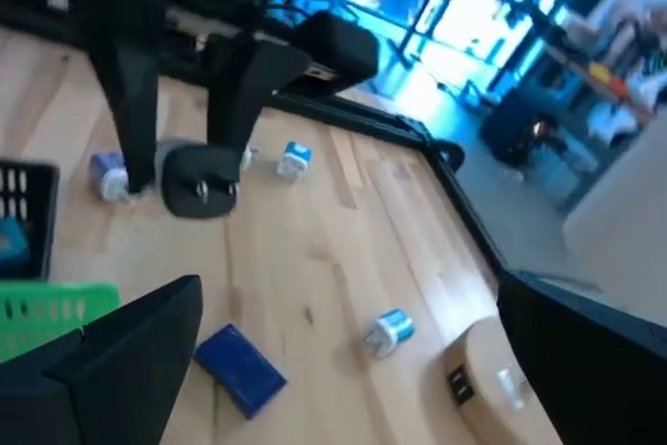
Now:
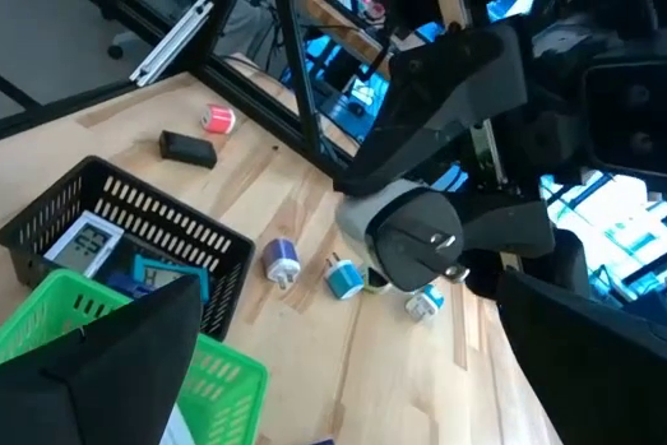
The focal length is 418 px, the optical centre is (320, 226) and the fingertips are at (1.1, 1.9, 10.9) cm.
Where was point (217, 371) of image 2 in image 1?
[65, 313]
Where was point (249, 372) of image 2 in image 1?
[97, 299]
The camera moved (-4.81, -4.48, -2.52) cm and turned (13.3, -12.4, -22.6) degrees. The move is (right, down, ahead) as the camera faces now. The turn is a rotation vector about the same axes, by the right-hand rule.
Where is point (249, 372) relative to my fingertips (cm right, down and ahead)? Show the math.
Match in image 1: (97, 299)
Lens distortion: small
Without the rotation = (97, 299) rotated by (-13.3, 12.4, 22.6) degrees = (166, 318)
Disparity in x = 166 − 249 = -83 px
Pixels from centre = 166 − 320 = -154 px
Depth = (focal length × move right − pixels from centre × move ahead) / disparity = (418 × (-4.81) − (-154) × (-2.52)) / (-83) = (-2010.58 − 388.08) / (-83) = -2398.66 / (-83) = 28.9 cm
Right of the camera = (x − centre x) × depth / focal length = (249 − 320) × 28.9 / 418 = -4.9 cm
Down from the camera = (y − centre y) × depth / focal length = (372 − 226) × 28.9 / 418 = 10.1 cm
Offset = (right, down, depth) − fingertips = (-4.9, 10.1, 28.9) − (1.1, 1.9, 10.9) = (-6.0, 8.2, 18.0) cm
Between the fingers? no
